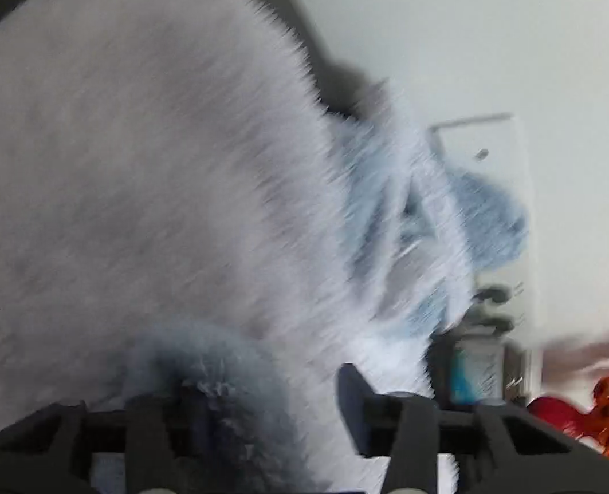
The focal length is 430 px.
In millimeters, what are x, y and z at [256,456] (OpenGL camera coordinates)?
(-13, -60, -112)

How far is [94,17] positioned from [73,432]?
0.516 ft

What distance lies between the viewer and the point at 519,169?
1.510 ft

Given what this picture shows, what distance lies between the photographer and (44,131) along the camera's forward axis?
126 mm

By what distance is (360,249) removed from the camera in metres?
0.30

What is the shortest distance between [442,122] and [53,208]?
0.41m

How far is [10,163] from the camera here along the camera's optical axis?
115mm

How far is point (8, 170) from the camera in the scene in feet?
0.38

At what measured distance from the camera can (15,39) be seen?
0.389ft

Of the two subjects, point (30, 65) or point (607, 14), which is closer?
point (30, 65)

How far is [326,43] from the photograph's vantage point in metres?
0.40

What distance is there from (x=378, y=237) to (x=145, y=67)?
19.6cm

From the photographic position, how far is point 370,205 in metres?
0.29

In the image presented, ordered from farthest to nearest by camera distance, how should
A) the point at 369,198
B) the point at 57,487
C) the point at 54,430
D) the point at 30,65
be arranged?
1. the point at 369,198
2. the point at 30,65
3. the point at 54,430
4. the point at 57,487

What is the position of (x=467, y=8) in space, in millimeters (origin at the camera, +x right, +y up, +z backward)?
(156, 227, -339)

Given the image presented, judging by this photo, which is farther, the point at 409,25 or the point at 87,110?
the point at 409,25

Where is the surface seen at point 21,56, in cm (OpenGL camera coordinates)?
(-10.1, 7.2, -12.0)

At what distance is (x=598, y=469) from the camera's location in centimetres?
5.7

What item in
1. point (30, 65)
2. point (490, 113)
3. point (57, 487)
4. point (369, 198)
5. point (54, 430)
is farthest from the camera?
point (490, 113)

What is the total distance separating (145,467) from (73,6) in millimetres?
172

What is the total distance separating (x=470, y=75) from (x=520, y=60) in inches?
2.25

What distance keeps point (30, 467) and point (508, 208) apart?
0.52 m

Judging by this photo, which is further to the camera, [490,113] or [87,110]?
[490,113]
